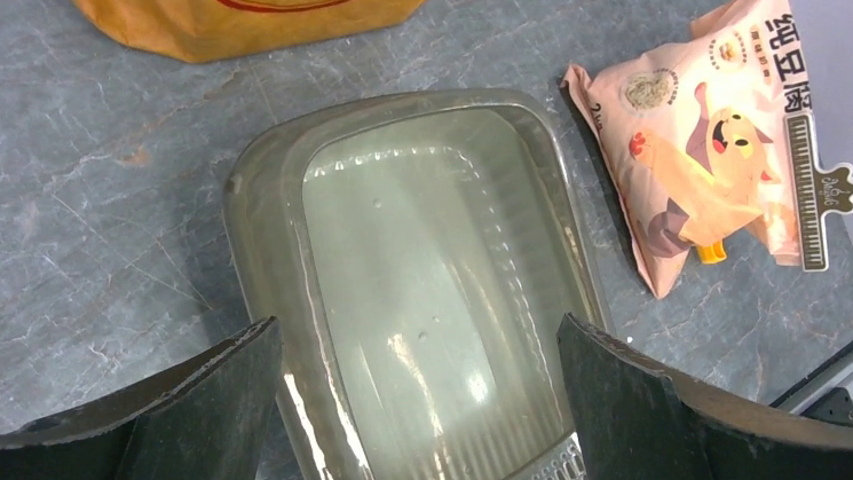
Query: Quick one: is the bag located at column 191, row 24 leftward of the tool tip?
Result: yes
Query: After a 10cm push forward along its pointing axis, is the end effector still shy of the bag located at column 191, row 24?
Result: yes
